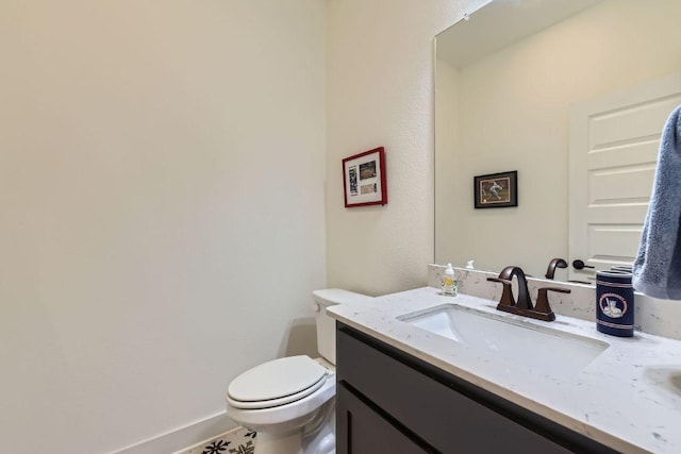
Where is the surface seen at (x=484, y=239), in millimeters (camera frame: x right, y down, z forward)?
(543, 48, 1096)

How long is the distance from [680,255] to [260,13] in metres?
1.89

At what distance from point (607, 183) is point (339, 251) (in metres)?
1.21

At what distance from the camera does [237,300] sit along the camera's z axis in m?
1.52

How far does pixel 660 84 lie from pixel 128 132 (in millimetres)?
1781

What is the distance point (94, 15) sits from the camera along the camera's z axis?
1.19 metres

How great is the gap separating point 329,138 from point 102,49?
1.11 metres

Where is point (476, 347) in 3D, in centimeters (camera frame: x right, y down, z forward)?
(41, 36, 87)

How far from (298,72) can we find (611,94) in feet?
4.76

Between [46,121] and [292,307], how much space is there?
1352mm

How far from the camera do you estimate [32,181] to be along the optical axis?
111cm

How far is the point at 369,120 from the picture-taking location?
1.49 meters

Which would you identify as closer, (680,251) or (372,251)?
(680,251)

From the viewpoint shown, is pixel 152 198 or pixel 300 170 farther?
pixel 300 170

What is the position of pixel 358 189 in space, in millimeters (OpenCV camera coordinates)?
(93, -198, 1546)

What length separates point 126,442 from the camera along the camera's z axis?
1264mm

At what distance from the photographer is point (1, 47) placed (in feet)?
3.47

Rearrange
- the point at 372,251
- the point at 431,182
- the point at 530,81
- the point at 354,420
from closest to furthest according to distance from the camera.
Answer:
the point at 354,420 → the point at 530,81 → the point at 431,182 → the point at 372,251

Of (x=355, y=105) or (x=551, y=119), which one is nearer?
(x=551, y=119)

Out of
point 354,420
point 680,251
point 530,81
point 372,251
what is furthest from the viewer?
point 372,251

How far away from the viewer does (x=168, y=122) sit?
52.9 inches

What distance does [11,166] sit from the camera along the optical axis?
1077 millimetres

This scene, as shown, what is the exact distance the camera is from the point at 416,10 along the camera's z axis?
49.2 inches
